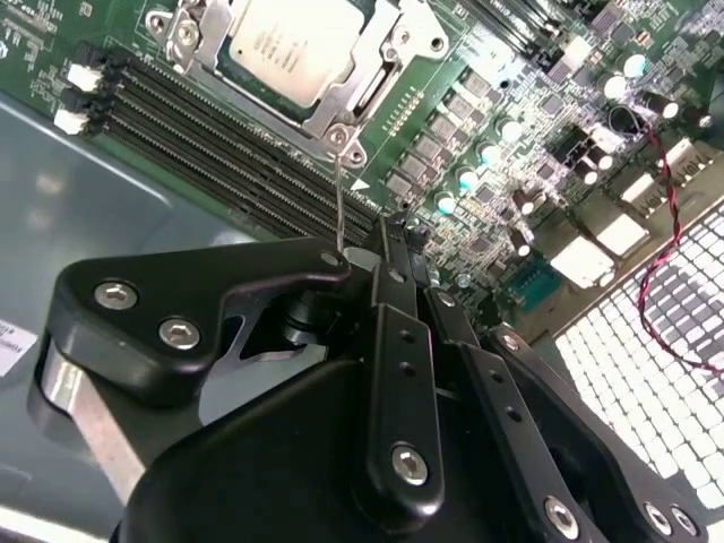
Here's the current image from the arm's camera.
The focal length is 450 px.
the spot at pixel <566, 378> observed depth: 18.8 centimetres
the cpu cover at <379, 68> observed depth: 17.5 centimetres
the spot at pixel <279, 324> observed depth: 11.0 centimetres
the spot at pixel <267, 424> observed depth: 7.0 centimetres
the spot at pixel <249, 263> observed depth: 9.7 centimetres
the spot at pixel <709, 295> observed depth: 15.3 centimetres
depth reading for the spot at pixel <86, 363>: 6.9 centimetres
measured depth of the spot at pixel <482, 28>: 17.1 centimetres
